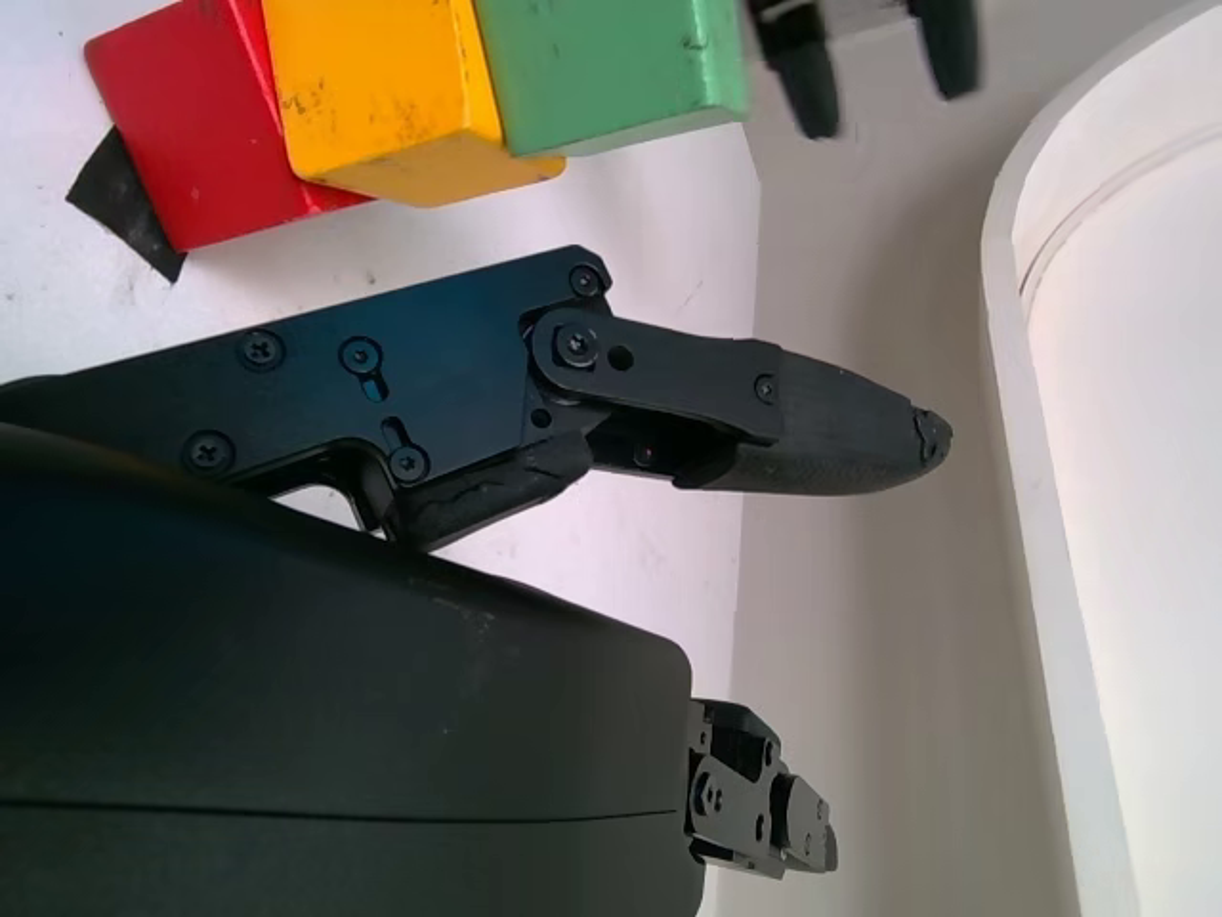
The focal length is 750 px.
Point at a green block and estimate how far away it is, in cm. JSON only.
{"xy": [592, 75], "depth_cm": 15.7}
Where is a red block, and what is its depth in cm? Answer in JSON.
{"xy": [184, 71], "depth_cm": 17.2}
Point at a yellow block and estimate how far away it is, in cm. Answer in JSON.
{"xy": [384, 85], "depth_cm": 15.9}
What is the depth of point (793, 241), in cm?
116.5
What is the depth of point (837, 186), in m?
1.188
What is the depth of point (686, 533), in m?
0.639
